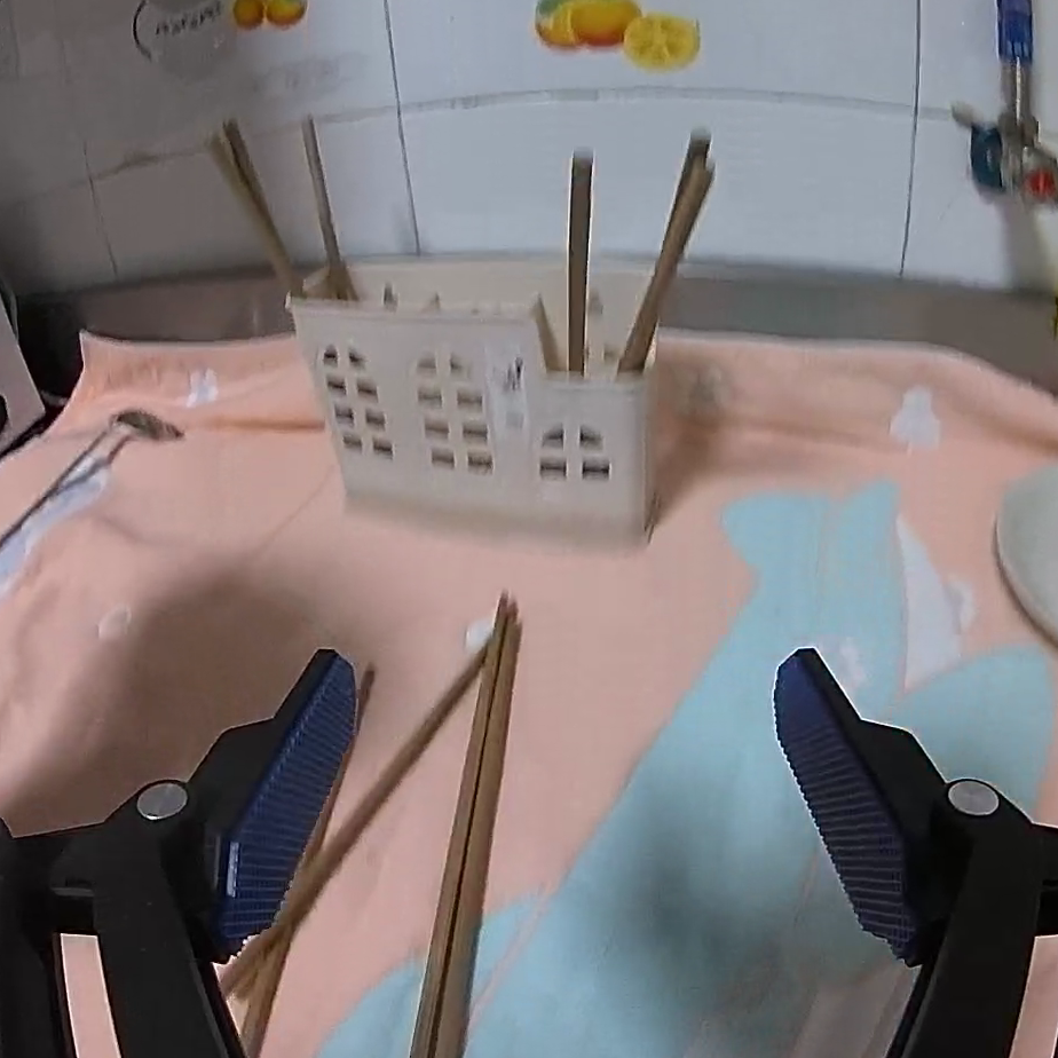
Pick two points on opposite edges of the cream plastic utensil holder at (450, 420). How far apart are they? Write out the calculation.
Physical span ~ 14.8 cm
Opposite edges: (471, 261), (471, 524)
Span in the image = 524 - 261 = 263 px
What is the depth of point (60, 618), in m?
0.359
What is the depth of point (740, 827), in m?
0.249
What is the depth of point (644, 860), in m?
0.243
